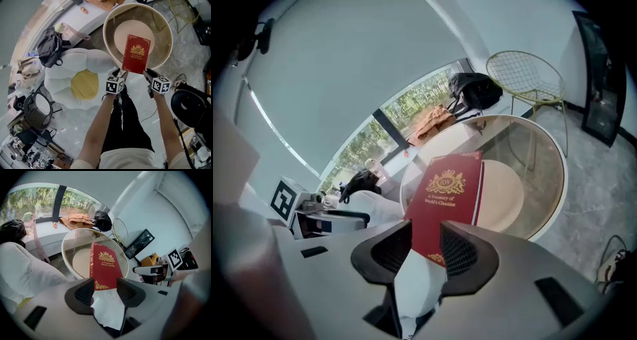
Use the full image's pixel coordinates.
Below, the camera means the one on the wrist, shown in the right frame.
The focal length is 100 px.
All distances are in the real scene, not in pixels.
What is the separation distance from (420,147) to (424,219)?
1.943 ft

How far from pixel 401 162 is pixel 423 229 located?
0.618 meters

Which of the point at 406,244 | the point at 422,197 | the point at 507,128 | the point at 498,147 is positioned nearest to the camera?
the point at 406,244

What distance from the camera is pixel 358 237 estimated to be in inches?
2.34

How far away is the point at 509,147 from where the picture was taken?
0.395m

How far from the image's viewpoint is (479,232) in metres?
0.071

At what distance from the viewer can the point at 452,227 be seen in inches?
3.36

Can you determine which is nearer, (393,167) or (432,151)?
(432,151)

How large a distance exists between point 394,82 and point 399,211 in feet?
2.666

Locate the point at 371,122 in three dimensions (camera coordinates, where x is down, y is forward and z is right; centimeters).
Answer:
(-39.5, 72.2, -45.1)

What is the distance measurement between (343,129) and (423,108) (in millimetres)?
706

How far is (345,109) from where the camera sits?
0.535m

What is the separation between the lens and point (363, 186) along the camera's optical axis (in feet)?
1.968

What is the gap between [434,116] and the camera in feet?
2.126

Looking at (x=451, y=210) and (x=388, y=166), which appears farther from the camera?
(x=388, y=166)

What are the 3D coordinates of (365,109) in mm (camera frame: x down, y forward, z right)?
(-434, 583, -430)

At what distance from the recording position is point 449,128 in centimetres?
55.8
